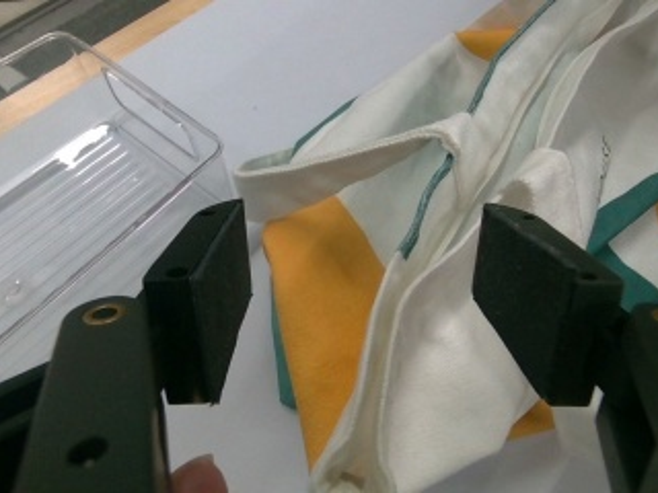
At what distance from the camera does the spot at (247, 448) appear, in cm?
About 23.3 cm from the camera.

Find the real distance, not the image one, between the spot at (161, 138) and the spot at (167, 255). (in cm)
Around 28.6 cm, point to point.

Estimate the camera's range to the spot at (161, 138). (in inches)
13.3 in, roughly.

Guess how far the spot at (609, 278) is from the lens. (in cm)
Depth: 7.5 cm.

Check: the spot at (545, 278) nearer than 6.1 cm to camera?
Nope

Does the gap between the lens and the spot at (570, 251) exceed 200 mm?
Nope

